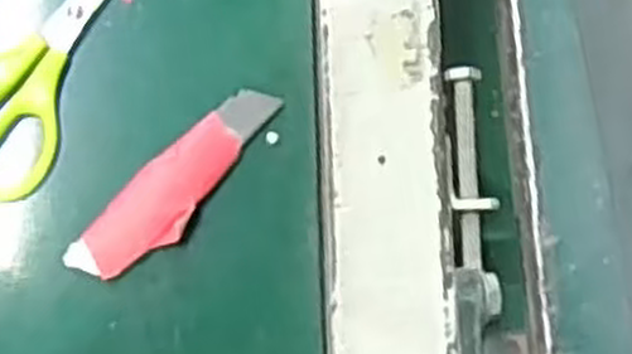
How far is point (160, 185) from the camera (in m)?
0.394
